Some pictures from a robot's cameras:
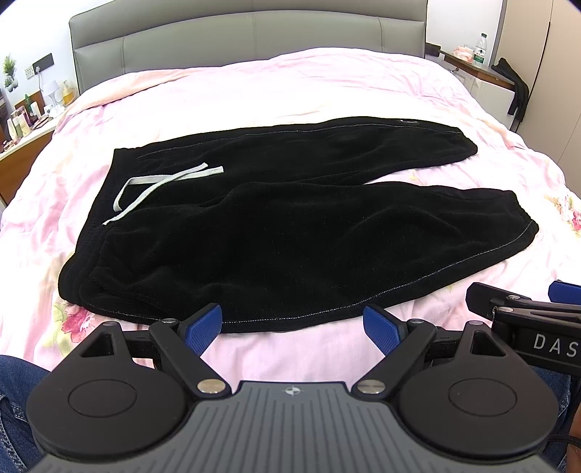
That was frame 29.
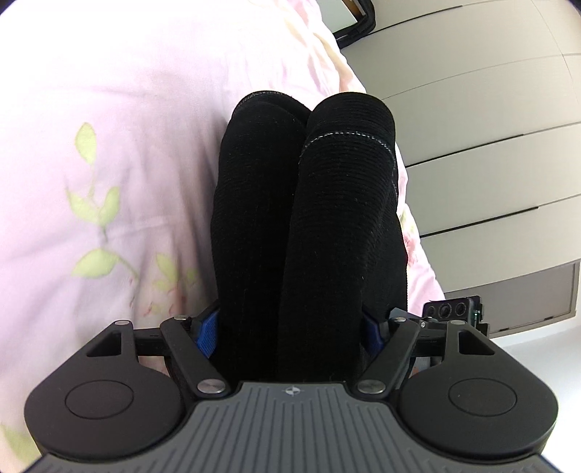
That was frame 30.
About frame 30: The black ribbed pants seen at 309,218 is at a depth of 10.0 cm.
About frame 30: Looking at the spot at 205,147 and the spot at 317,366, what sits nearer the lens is the spot at 317,366.
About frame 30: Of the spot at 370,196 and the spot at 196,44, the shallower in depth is the spot at 370,196.
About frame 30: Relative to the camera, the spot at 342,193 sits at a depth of 9.5 cm.
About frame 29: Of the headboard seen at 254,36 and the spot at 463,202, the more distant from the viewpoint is the headboard seen at 254,36.
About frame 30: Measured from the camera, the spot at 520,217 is 107.1 cm away.
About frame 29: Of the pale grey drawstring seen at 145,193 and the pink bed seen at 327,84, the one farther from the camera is the pink bed.
